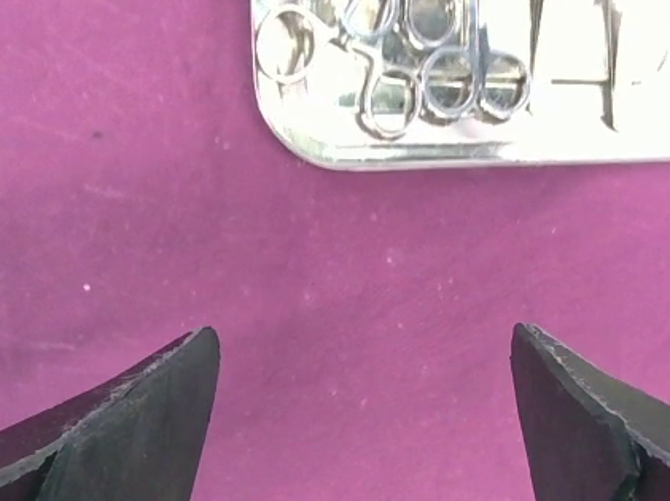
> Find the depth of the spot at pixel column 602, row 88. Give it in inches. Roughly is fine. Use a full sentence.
The distance from the camera to the spot at pixel column 602, row 88 is 11 inches.
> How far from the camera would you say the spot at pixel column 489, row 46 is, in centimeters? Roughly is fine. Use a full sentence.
The spot at pixel column 489, row 46 appears at a camera distance of 26 centimeters.
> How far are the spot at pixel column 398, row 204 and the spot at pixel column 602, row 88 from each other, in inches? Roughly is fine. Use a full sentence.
Going straight from the spot at pixel column 398, row 204 to the spot at pixel column 602, row 88 covers 5 inches.
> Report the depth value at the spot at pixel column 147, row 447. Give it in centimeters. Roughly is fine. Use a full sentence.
Relative to the camera, the spot at pixel column 147, row 447 sits at a depth of 11 centimeters.
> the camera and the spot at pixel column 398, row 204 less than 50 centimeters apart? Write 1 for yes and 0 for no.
1
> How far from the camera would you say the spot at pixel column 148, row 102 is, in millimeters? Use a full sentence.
The range from the camera to the spot at pixel column 148, row 102 is 225 millimeters.
